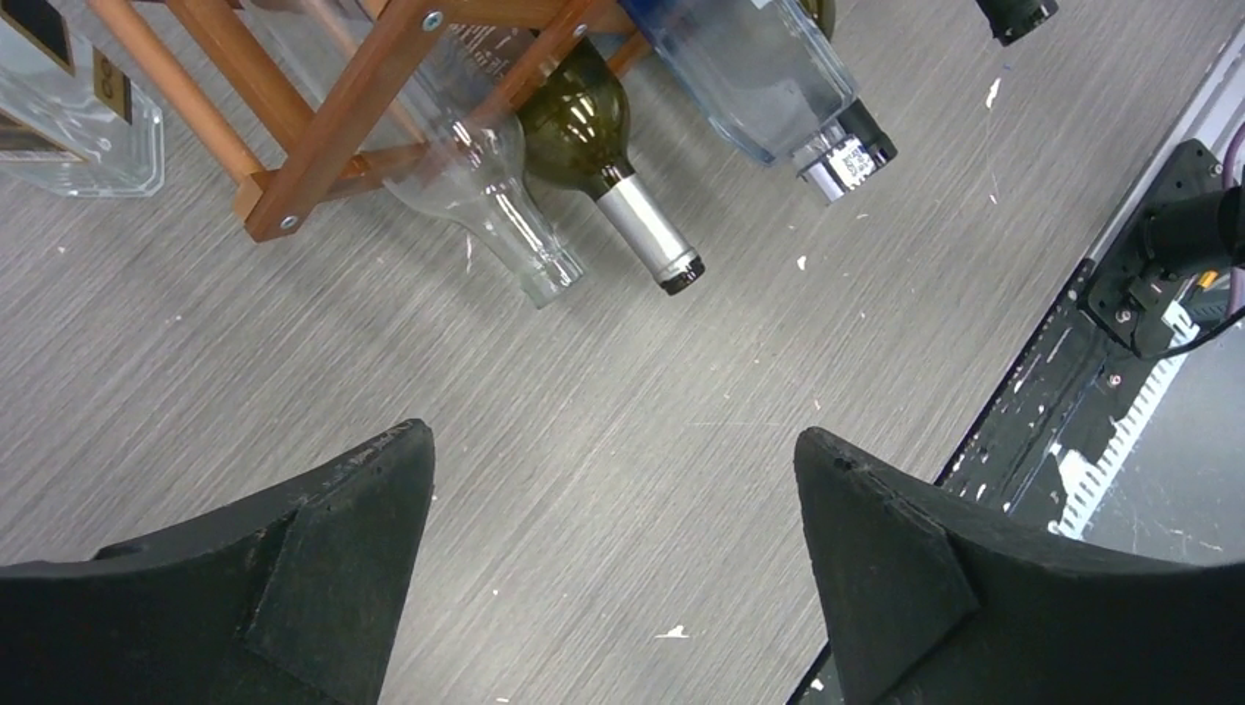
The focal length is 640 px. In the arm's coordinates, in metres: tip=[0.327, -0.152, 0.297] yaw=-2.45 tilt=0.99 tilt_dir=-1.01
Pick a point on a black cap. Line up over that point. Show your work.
Black cap: at (693, 272)
Where the gripper would land: (534, 427)
Error right in the image ≈ 0.082 m
Error up in the image ≈ 0.087 m
Image right, in the arm's axes = (cos(yaw), sin(yaw)) = (cos(-2.45), sin(-2.45)) = (-0.770, -0.638)
Image up, in the arm's axes = (-sin(yaw), cos(yaw)) = (0.638, -0.770)
Move = error right · image right + error up · image up = 0.082 · (-0.770, -0.638) + 0.087 · (0.638, -0.770) = (-0.008, -0.119) m
Target = tip + move = (0.327, -0.152) + (-0.008, -0.119) = (0.319, -0.271) m
Distance to move = √((-0.008)² + (-0.119)²) = 0.119 m
Lined up before the move (within 0.02 m)? 0.119 ≥ 0.02, so no
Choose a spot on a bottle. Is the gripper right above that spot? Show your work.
Bottle: at (80, 118)
Where the gripper would land: (534, 427)
Error right in the image ≈ -0.223 m
Error up in the image ≈ 0.146 m
Image right, in the arm's axes = (cos(yaw), sin(yaw)) = (cos(-2.45), sin(-2.45)) = (-0.770, -0.638)
Image up, in the arm's axes = (-sin(yaw), cos(yaw)) = (0.638, -0.770)
Move = error right · image right + error up · image up = -0.223 · (-0.770, -0.638) + 0.146 · (0.638, -0.770) = (0.265, 0.030) m
Target = tip + move = (0.327, -0.152) + (0.265, 0.030) = (0.592, -0.122) m
Distance to move = √(0.265² + 0.030²) = 0.267 m
Lined up (within 0.02 m)? 0.267 ≥ 0.02, so no
